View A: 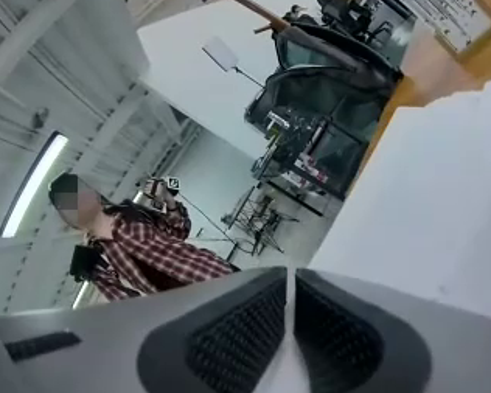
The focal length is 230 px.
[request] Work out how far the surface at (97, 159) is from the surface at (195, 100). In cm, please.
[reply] Estimated: 162.0 centimeters.
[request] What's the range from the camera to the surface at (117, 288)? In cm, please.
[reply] Roughly 92.1 centimeters.
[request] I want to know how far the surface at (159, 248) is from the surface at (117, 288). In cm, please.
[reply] Straight line: 24.8 centimeters.
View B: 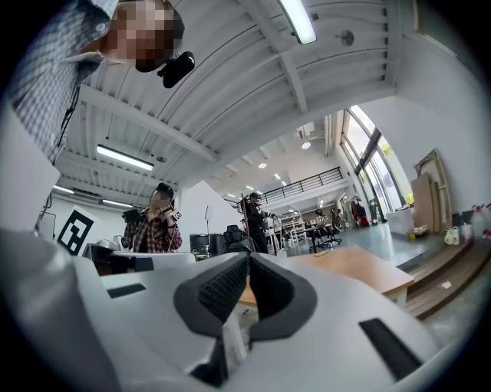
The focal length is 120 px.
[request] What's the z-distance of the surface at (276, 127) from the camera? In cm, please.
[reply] Its depth is about 177.0 centimeters.
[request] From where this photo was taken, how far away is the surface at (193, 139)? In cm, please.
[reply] 194.2 centimeters.
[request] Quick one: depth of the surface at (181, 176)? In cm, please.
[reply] Somewhere near 304.3 centimeters.
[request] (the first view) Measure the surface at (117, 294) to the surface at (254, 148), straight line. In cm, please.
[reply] Straight line: 234.2 centimeters.
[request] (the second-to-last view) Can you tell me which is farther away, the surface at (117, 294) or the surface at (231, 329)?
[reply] The surface at (117, 294) is the farther one.
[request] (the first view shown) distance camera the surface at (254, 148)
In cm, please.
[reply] Maybe 293.4 centimeters.
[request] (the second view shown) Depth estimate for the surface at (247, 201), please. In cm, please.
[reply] 169.5 centimeters from the camera.
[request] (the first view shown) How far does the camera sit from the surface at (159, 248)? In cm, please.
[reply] I'd say 93.4 centimeters.
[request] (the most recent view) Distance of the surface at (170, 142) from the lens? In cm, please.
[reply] 186.1 centimeters from the camera.
